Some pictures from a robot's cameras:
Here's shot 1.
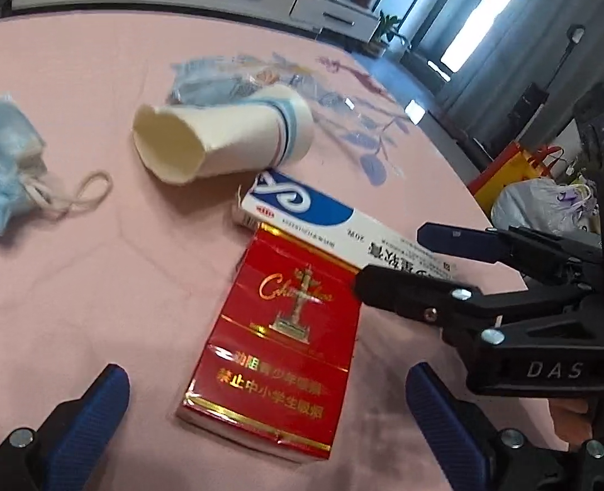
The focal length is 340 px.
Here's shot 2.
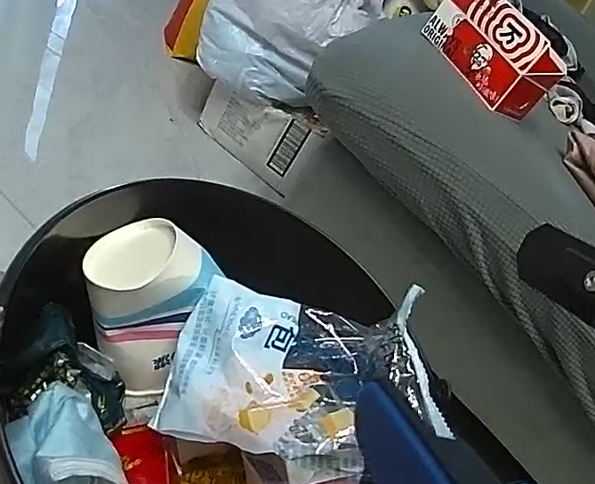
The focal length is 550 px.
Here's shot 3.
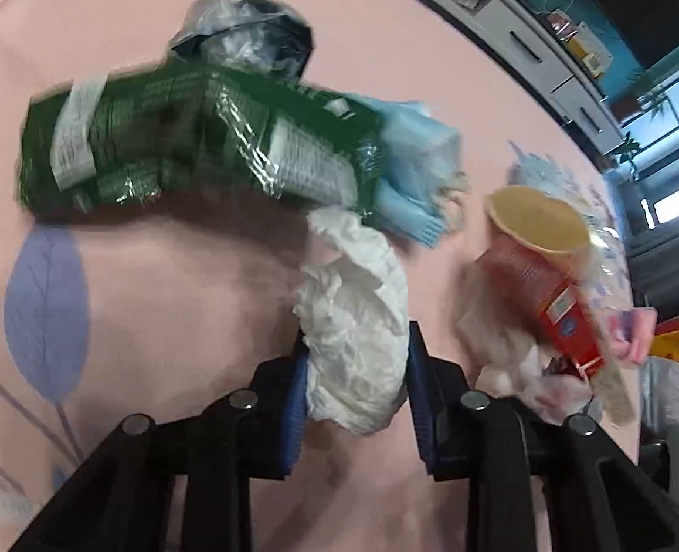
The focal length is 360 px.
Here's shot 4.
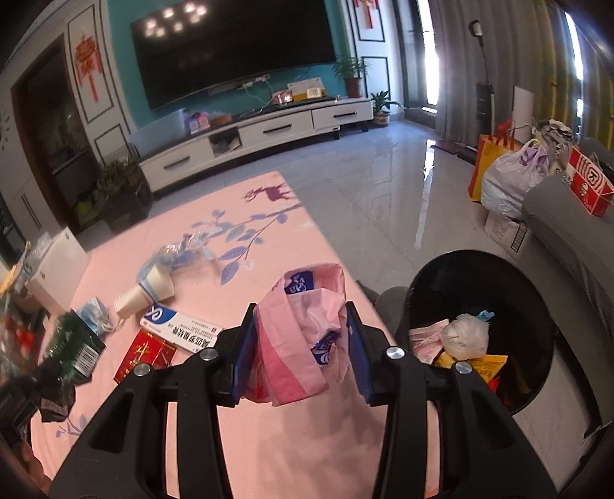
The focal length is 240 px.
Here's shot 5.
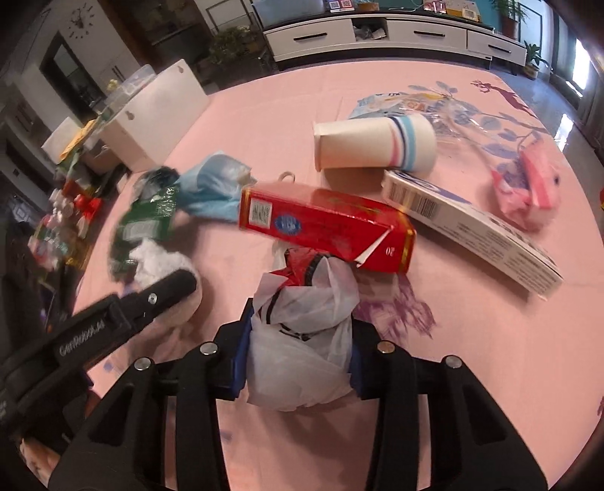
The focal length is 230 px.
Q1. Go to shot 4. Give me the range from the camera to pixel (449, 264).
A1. About 277 mm.

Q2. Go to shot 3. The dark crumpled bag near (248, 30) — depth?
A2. About 126 mm.

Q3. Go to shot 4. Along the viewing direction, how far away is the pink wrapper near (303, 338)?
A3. About 90 mm.

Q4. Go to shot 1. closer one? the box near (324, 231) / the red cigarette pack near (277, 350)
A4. The red cigarette pack.

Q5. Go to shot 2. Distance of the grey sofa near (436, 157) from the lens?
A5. About 615 mm.

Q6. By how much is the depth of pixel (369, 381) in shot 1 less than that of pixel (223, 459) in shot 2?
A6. 129 mm.

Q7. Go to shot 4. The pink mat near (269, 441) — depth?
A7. About 161 mm.

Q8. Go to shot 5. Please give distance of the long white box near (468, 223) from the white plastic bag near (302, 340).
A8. About 106 mm.

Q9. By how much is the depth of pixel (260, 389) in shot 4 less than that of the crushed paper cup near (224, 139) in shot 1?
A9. 45 mm.

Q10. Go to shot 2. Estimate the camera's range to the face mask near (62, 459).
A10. About 197 mm.

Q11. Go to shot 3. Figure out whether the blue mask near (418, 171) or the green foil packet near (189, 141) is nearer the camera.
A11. The green foil packet.

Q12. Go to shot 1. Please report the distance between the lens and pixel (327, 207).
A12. About 184 mm.

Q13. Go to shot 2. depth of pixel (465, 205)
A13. About 613 mm.

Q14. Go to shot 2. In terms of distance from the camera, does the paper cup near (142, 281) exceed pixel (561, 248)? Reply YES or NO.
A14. YES.

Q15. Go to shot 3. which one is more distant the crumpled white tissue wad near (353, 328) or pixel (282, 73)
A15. Pixel (282, 73).

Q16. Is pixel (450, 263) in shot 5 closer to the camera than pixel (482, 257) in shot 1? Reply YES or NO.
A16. YES.

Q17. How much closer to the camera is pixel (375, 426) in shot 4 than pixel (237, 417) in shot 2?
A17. 60 mm.

